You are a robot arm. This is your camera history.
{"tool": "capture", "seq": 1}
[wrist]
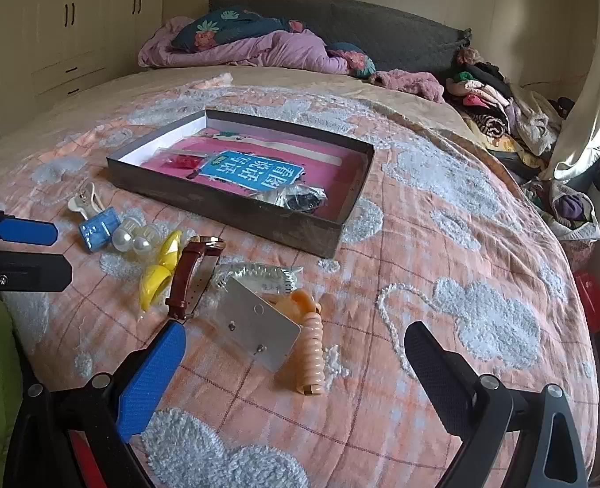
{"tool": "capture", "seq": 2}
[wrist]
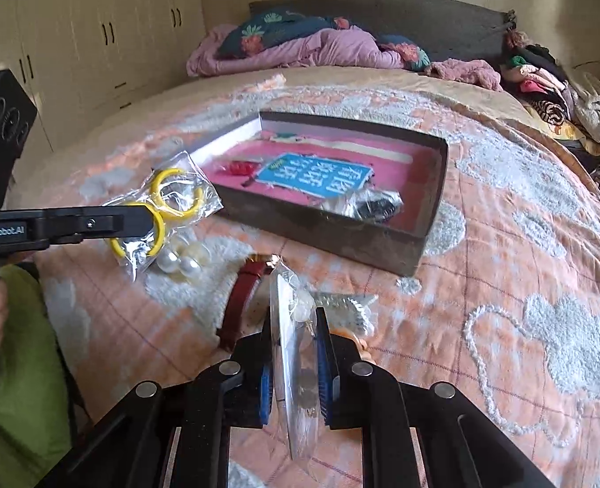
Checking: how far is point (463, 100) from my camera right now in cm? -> 70 centimeters.
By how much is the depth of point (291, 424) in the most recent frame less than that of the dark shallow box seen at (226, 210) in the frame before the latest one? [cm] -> 16 centimeters.
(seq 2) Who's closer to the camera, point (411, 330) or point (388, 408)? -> Point (388, 408).
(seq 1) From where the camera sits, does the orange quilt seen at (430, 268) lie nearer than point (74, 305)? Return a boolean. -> False
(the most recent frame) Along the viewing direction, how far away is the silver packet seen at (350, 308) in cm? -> 16 centimeters.
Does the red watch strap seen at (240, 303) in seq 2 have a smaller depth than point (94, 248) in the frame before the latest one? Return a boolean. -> True
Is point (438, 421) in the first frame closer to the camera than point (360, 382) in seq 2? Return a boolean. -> False
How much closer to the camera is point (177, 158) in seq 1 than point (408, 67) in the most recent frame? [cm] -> 87 centimeters.
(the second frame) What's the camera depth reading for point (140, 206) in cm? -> 14 centimeters.
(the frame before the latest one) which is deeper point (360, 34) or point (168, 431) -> Point (360, 34).
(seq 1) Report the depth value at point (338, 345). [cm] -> 18 centimeters.
